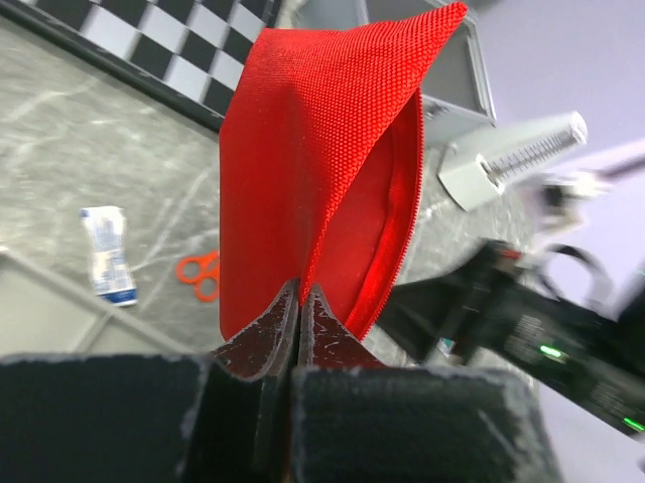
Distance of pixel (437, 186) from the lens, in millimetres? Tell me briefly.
The depth of pixel (437, 186) is 650 millimetres.
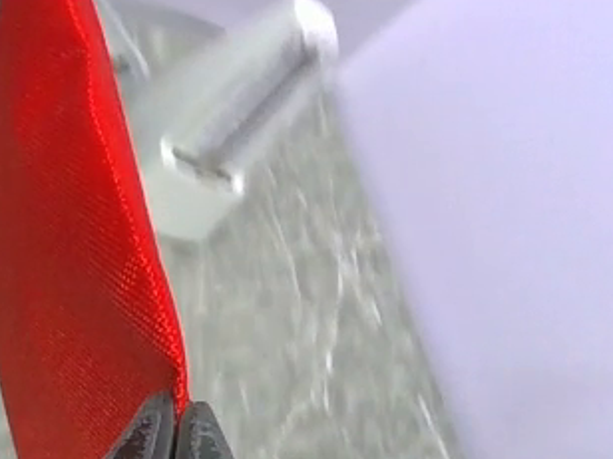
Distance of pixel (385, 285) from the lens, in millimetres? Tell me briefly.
The depth of pixel (385, 285) is 828 millimetres.
